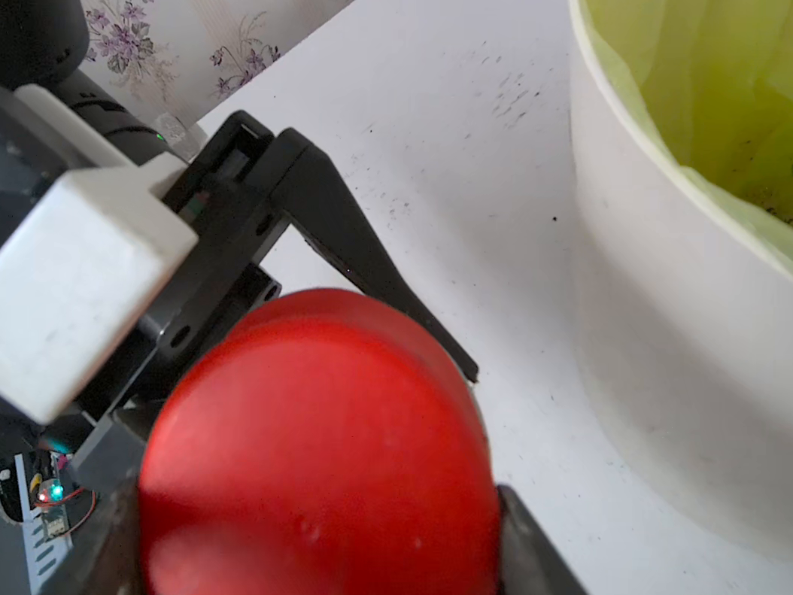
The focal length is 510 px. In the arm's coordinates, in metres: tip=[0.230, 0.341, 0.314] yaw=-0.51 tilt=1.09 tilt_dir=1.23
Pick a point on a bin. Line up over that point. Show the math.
Bin: pixel (692, 323)
Spot straight below the gripper: (327, 513)
Offset right in the image ≈ 0.089 m
Offset up in the image ≈ 0.048 m
Image right, in the arm's axes = (cos(yaw), sin(yaw)) = (cos(-0.51), sin(-0.51)) = (0.873, -0.488)
Image up, in the arm's axes = (-sin(yaw), cos(yaw)) = (0.488, 0.873)
Move = offset right × image right + offset up × image up = 0.089 × (0.873, -0.488) + 0.048 × (0.488, 0.873) = (0.101, -0.002) m
New position = tip + move = (0.230, 0.341) + (0.101, -0.002) = (0.331, 0.339) m
Length of the move = √(0.101² + (-0.002)²) = 0.101 m
Lined up before moving (within 0.02 m)? 0.101 ≥ 0.02, so no
